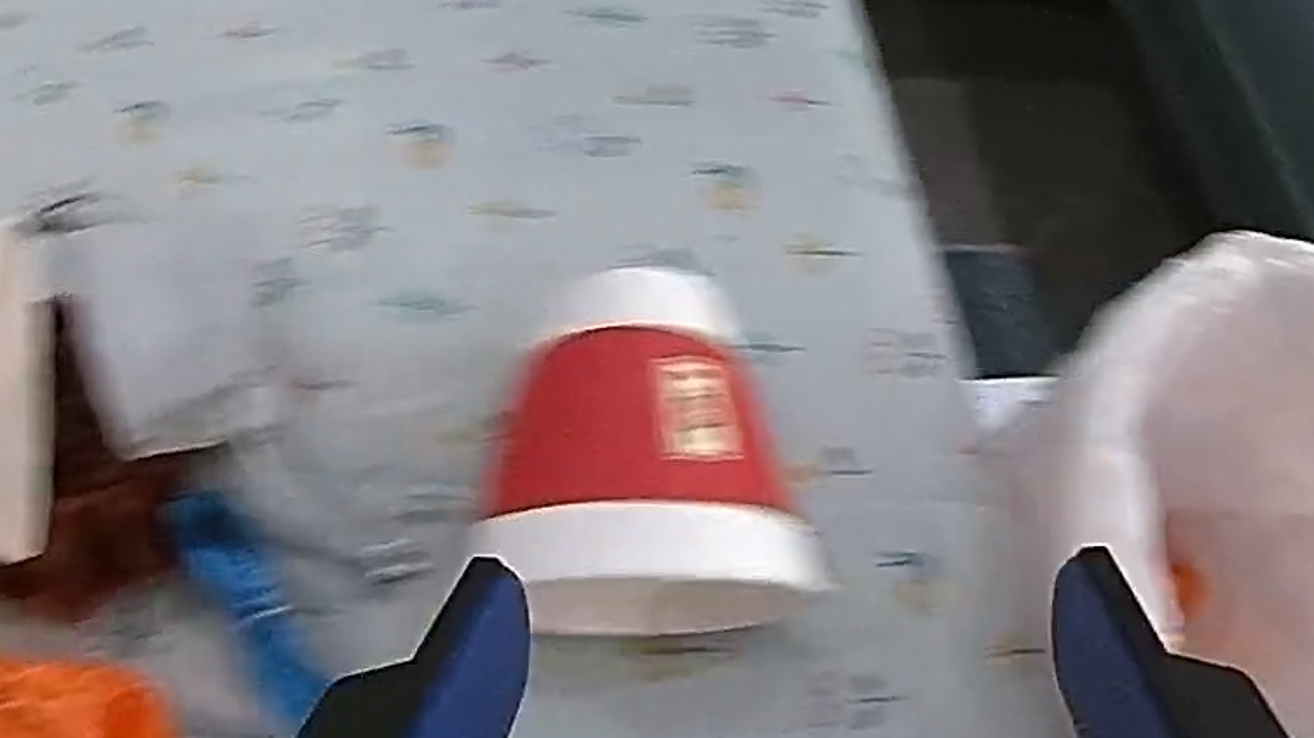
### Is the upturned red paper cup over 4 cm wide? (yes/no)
yes

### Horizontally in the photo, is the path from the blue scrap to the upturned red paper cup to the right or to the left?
right

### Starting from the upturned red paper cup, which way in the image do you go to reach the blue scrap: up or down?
down

